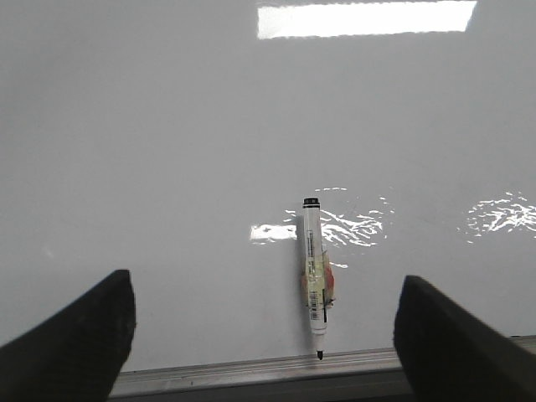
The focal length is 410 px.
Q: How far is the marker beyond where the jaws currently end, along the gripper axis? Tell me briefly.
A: Estimated 208 mm.
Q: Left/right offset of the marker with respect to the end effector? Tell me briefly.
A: My estimate is 44 mm to the right.
